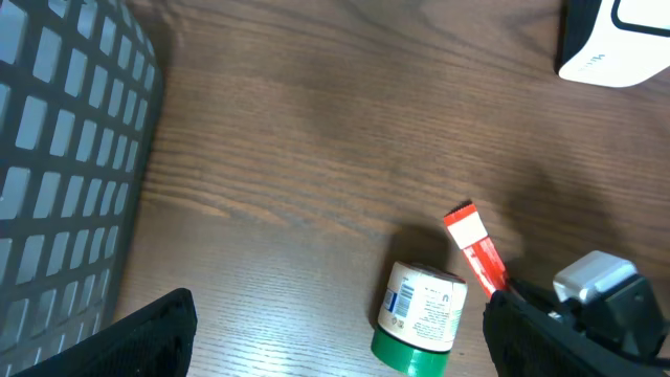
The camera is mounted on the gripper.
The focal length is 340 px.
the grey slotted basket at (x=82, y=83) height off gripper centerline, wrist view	up 4.0 cm
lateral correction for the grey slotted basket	left 15.4 cm
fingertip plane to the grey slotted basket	13.9 cm
